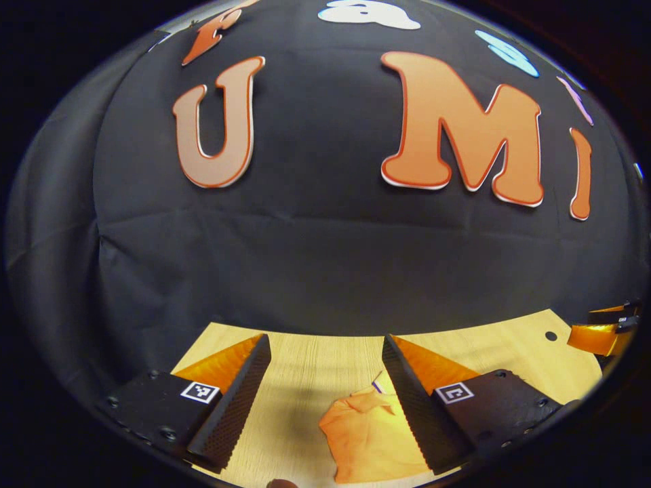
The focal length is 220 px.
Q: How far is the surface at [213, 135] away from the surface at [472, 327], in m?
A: 0.815 metres
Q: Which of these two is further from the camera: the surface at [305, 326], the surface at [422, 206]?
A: The surface at [305, 326]
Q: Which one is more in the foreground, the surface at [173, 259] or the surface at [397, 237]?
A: The surface at [397, 237]
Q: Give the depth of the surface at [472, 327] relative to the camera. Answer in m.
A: 0.446 metres
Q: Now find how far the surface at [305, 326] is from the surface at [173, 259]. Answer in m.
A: 0.380 metres
